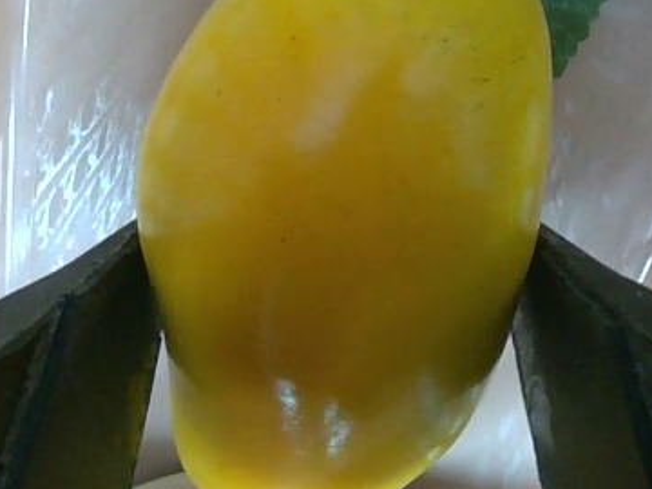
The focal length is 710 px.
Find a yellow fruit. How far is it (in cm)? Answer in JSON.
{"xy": [346, 140], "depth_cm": 9.6}
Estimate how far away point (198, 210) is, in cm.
10.3
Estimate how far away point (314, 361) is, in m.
0.106
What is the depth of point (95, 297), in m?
0.105
